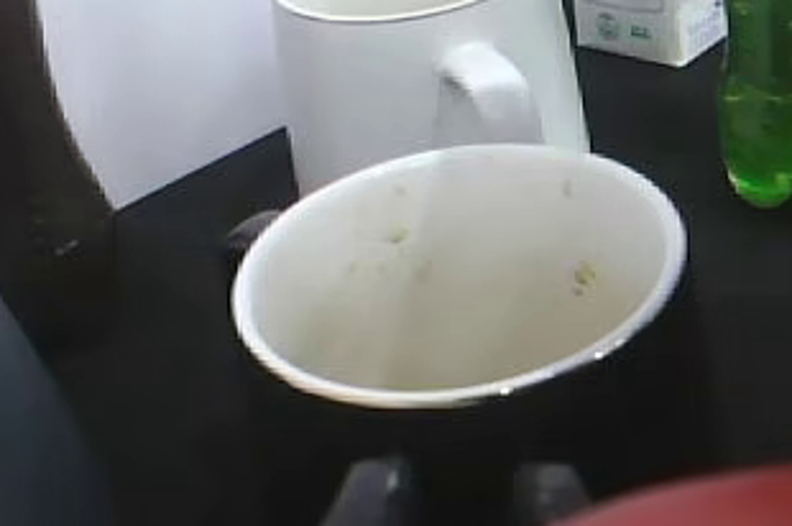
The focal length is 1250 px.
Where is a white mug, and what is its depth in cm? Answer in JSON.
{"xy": [422, 31], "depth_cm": 32.0}
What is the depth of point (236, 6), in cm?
44.9
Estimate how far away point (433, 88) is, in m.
0.326
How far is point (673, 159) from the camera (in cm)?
40.2
